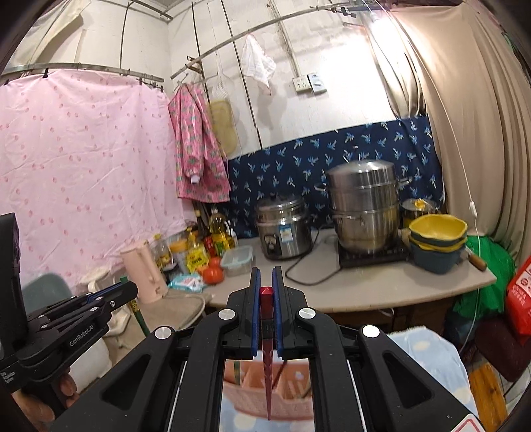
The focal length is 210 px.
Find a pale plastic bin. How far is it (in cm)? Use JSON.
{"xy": [236, 261], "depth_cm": 87.0}
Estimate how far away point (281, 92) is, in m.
1.023
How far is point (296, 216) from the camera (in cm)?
87.2
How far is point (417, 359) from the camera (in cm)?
27.2
